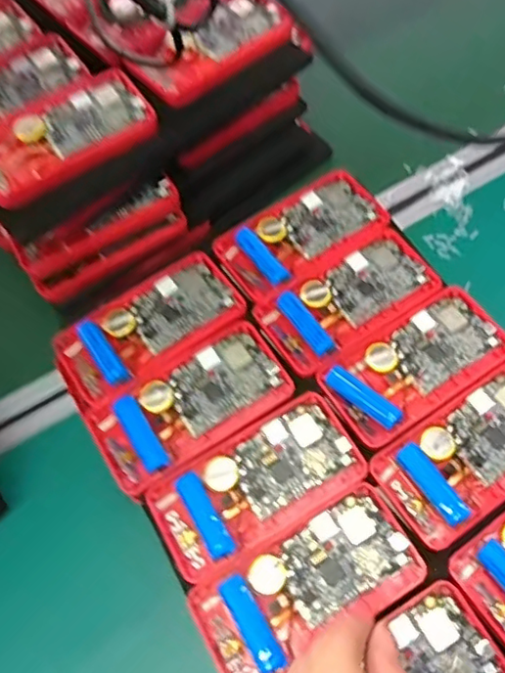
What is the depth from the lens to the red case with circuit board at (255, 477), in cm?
34.6
